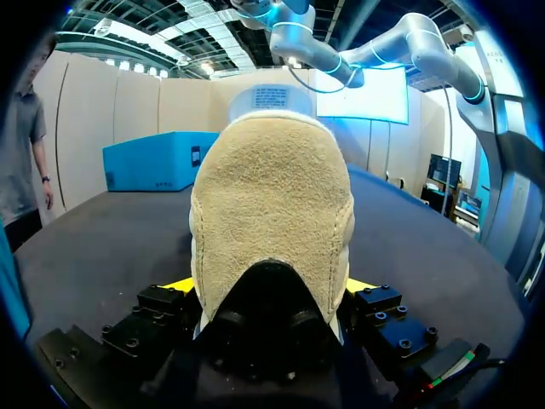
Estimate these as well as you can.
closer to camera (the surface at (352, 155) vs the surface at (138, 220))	surface at (138, 220)
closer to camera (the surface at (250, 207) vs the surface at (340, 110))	surface at (250, 207)
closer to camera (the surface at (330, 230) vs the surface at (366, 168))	surface at (330, 230)
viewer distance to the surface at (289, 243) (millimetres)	65
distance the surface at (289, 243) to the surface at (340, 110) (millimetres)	2019
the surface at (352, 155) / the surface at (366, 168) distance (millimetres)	243
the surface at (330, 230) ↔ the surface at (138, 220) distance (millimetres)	296
